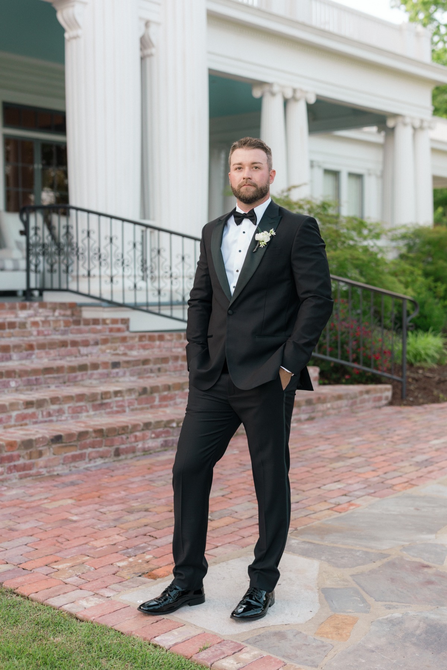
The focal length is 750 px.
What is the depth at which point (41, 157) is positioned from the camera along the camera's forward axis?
42.4 ft

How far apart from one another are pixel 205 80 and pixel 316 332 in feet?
27.8

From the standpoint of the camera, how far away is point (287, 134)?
44.0 ft

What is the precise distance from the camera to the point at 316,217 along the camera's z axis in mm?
11422

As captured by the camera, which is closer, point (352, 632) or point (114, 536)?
point (352, 632)

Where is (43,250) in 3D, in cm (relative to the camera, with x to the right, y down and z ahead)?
(-228, -107, 950)

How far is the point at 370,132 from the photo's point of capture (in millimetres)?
21672

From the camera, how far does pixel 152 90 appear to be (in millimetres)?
10312

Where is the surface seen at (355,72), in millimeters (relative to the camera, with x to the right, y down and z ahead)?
(2546, -5074, 14484)

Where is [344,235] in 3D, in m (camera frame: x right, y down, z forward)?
(1.80, -1.49, 11.24)

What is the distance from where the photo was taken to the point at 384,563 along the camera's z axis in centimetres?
380

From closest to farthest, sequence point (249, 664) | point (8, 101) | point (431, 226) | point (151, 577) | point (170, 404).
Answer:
point (249, 664), point (151, 577), point (170, 404), point (8, 101), point (431, 226)

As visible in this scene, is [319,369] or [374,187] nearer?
[319,369]

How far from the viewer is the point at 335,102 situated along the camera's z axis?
571 inches

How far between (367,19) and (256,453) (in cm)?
1392

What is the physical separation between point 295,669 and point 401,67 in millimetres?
14675

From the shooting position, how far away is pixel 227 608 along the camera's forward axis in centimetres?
322

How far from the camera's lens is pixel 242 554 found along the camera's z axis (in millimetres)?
3918

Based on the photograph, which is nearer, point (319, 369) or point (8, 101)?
point (319, 369)

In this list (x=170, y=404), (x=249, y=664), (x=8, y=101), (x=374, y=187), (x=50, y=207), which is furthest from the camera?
(x=374, y=187)

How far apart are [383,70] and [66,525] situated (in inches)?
520

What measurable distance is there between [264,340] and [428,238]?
12560mm

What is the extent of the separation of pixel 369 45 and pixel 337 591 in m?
12.9
